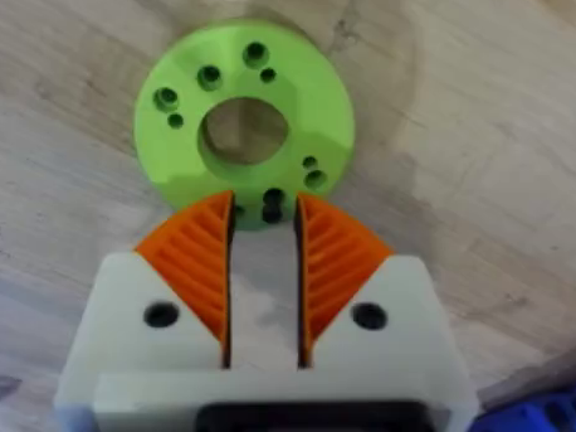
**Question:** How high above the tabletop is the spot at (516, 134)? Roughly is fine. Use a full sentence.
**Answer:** Relative to the tabletop, the height of the spot at (516, 134) is 0 inches.

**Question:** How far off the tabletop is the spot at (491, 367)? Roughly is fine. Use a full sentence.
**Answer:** Measured up from the tabletop, the spot at (491, 367) is at 0 inches.

